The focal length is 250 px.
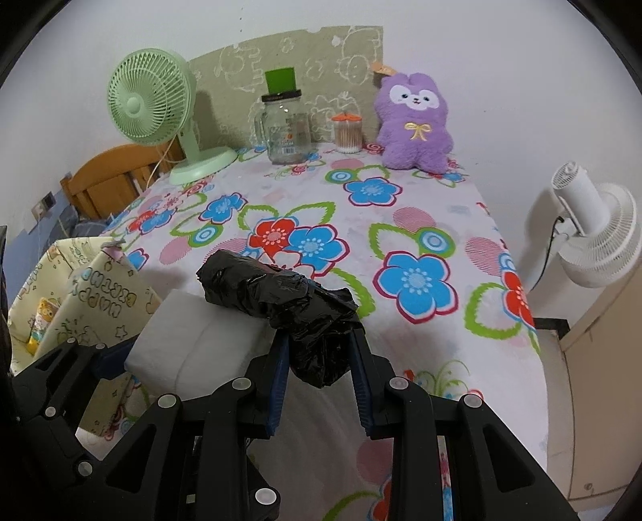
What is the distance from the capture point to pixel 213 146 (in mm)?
570

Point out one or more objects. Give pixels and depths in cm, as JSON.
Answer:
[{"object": "black plastic roll", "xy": [280, 304], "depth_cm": 11.5}, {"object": "cotton swab jar", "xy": [348, 134], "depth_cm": 42.3}]

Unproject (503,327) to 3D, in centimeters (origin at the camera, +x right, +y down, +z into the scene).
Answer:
(16.4, 4.7, 17.2)

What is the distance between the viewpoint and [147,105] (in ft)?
0.918

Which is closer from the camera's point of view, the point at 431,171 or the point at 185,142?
the point at 431,171

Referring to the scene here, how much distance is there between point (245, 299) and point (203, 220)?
0.265 m

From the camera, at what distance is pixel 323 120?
0.483m

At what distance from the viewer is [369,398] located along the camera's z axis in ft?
0.243

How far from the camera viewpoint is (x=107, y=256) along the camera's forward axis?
0.143 m

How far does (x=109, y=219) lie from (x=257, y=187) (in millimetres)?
907

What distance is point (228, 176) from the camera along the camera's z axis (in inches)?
17.12

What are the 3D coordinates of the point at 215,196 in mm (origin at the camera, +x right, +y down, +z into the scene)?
(-175, -131, 377)

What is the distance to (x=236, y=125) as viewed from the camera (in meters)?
0.519

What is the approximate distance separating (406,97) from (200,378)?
477 mm

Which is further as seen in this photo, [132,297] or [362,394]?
[132,297]

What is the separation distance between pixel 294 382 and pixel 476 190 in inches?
15.33

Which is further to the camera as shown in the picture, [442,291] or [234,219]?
[234,219]

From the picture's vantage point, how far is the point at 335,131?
1.427 ft
